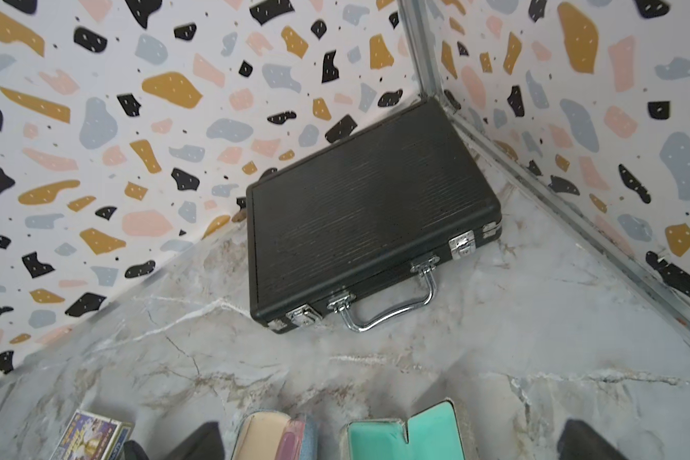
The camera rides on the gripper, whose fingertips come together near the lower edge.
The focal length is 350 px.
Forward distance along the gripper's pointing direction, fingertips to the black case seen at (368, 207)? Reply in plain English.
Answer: Around 321 mm forward.
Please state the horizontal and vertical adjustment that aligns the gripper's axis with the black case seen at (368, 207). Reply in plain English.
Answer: You'd move 33 mm left and 59 mm down.
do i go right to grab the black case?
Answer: No
